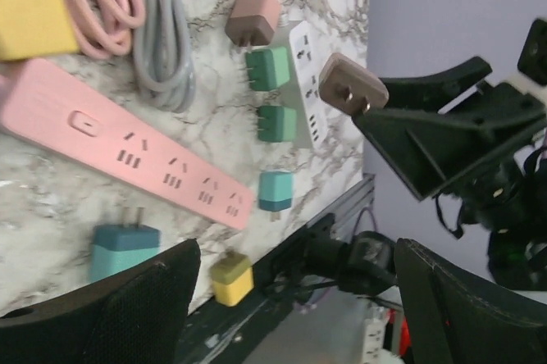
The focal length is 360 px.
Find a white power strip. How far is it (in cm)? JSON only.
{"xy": [292, 36], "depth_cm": 39.0}
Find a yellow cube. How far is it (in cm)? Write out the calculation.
Location: (232, 270)
Edges: (214, 295), (249, 260)
Apparent size = sqrt((249 - 214)**2 + (295 - 260)**2) = 49 px
Real size ~ 5.2 cm
Depth = focal length * real size / apparent size = 360 * 5.2 / 49 = 38.2 cm
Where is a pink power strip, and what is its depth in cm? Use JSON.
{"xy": [46, 106], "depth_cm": 19.3}
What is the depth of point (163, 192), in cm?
27.4
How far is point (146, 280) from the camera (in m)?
0.10
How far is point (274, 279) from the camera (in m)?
0.49
